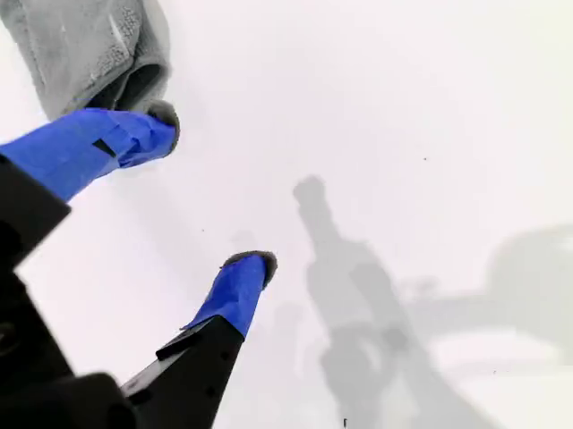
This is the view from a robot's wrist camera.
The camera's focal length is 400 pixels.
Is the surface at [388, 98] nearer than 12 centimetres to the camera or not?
no

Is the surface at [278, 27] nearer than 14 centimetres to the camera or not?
no

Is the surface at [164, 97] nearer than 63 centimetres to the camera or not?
yes

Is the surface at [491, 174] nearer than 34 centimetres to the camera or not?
yes

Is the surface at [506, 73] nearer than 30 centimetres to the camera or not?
yes

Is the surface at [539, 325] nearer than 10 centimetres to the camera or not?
no

